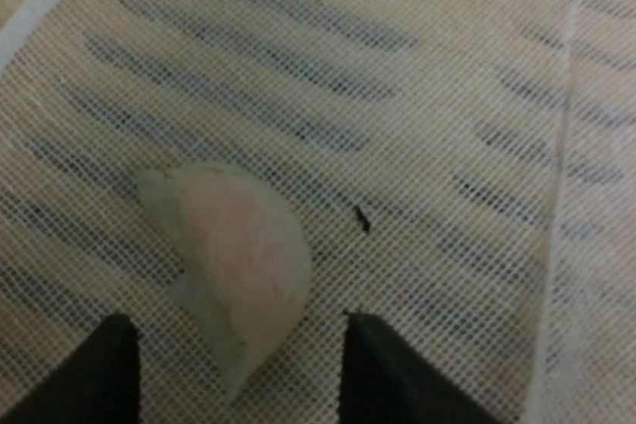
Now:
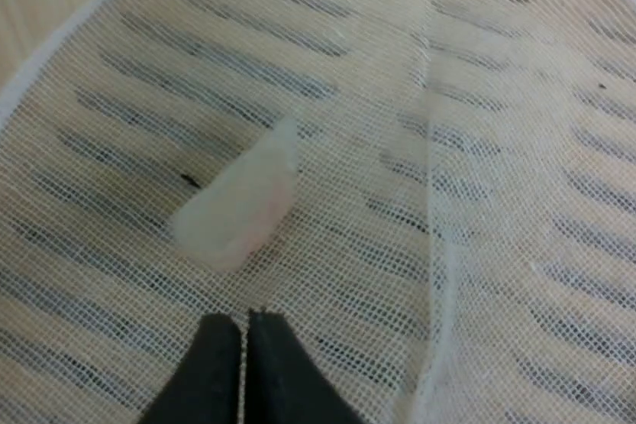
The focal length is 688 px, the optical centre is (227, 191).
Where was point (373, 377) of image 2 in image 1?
hidden
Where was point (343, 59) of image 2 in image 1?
[424, 1]
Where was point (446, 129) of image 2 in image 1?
[559, 91]
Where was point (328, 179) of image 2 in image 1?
[404, 153]
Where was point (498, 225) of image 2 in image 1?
[633, 215]
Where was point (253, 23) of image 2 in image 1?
out of view
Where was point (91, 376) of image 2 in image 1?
hidden
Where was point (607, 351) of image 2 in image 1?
out of view
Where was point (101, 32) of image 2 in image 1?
out of view
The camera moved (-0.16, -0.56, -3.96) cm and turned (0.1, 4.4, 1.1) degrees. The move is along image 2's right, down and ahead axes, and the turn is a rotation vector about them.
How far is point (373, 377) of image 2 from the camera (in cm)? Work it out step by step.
In image 1: hidden, so can't triangulate
Depth by eye: about 17.1 cm
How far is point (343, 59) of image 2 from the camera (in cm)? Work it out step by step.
In image 1: (424, 1)
Lens distortion: small
Without the rotation = (424, 1) rotated by (-0.1, -4.4, -1.1) degrees = (364, 3)
Shift in y = 3 - 59 = -56 px
Pixels from centre = 3 - 191 = -188 px
Depth = (focal length * move down - pixels from centre * move ahead) / shift = (688 * (-0.56) - (-188) * (-3.96)) / (-56) = (-385.28 - 744.48) / (-56) = -1129.76 / (-56) = 20.2 cm
